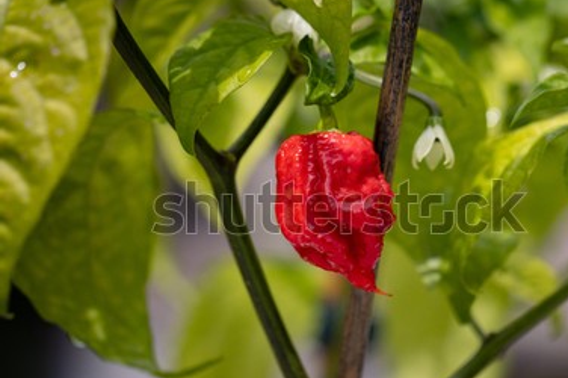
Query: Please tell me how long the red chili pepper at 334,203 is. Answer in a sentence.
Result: The length of the red chili pepper at 334,203 is about 0.048 m.
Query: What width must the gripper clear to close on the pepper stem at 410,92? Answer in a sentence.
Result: A gripper closing on the pepper stem at 410,92 needs an opening of about 0.002 m.
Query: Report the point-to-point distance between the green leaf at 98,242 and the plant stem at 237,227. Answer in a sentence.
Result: The green leaf at 98,242 and the plant stem at 237,227 sit about 0.082 m from each other.
